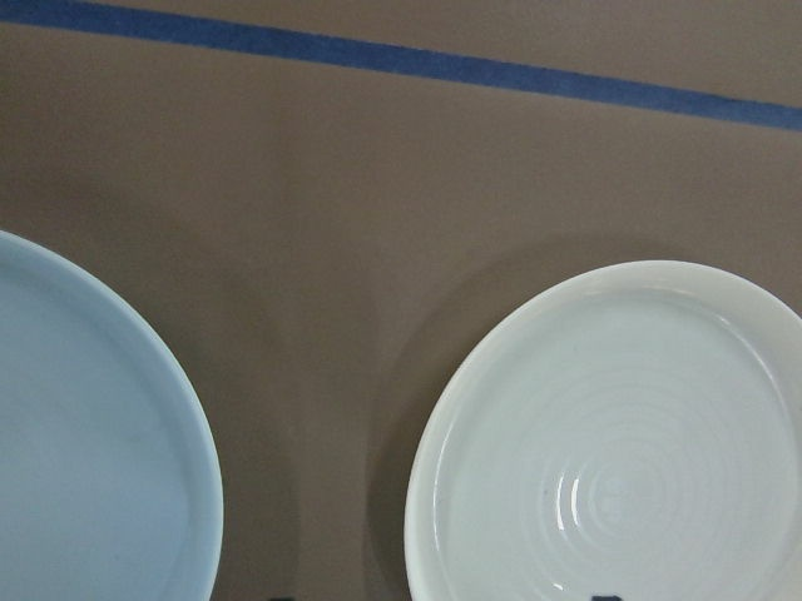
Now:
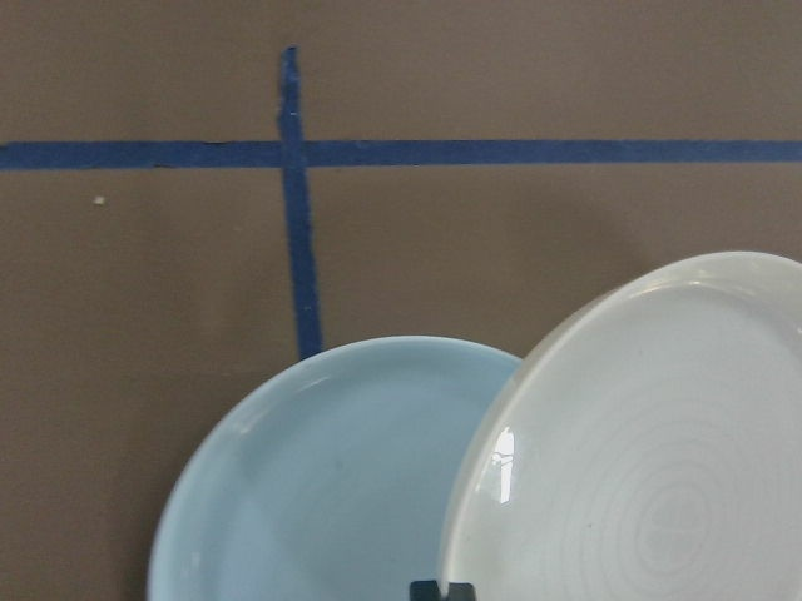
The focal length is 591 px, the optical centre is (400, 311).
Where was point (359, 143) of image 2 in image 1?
out of view
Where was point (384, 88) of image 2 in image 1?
out of view
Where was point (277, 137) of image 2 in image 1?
out of view
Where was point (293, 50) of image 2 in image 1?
out of view
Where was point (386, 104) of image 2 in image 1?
out of view
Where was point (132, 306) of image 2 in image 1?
out of view
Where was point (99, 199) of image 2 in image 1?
out of view
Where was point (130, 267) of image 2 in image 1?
out of view
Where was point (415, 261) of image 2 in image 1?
out of view
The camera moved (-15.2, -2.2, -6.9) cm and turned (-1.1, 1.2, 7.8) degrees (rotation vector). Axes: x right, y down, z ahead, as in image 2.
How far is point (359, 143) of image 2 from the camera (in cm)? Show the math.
Match in image 1: out of view, so can't triangulate
Depth: about 22.2 cm
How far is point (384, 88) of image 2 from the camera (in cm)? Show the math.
Match in image 1: out of view, so can't triangulate
Depth: about 22.2 cm
